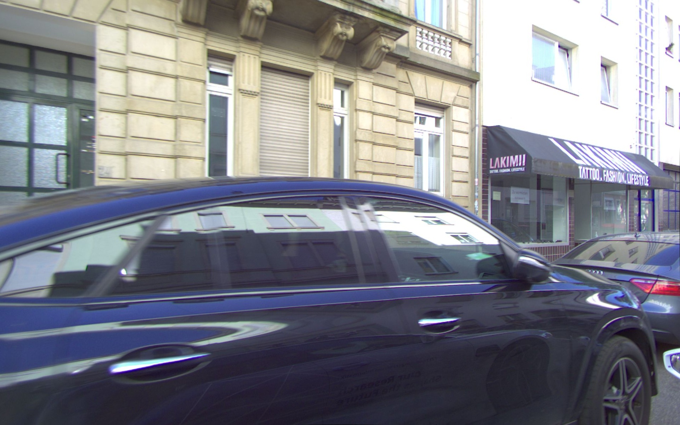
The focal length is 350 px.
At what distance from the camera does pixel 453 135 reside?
821 cm

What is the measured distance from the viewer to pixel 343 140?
6926 millimetres

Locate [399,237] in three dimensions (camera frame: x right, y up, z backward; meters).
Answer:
(0.26, -0.10, -1.58)

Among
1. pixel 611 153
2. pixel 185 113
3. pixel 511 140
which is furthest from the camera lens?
pixel 611 153

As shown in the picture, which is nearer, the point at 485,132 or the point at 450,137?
the point at 450,137

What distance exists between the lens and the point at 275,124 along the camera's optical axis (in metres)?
6.19

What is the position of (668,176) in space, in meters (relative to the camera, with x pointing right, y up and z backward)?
(12.57, 1.43, -13.45)

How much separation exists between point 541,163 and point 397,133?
3.49 metres

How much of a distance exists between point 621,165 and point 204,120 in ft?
37.3

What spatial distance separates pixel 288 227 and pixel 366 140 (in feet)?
18.5

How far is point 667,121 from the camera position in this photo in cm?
1435

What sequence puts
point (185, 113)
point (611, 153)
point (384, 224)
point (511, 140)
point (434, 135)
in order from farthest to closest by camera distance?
point (611, 153) > point (434, 135) > point (511, 140) > point (185, 113) > point (384, 224)

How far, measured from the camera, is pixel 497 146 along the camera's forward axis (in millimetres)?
8511

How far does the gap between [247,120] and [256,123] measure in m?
0.18

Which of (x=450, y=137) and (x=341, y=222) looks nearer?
(x=341, y=222)

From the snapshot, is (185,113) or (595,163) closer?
(185,113)

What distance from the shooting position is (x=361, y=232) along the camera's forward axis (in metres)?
1.57

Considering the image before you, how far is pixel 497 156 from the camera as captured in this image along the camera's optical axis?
851 centimetres

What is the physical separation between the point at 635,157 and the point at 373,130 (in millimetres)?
10373

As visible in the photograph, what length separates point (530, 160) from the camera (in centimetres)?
780

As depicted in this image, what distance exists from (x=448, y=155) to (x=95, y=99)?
6786 millimetres

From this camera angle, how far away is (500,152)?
8412mm

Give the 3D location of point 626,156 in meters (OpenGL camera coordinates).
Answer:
(9.18, 1.83, -11.26)
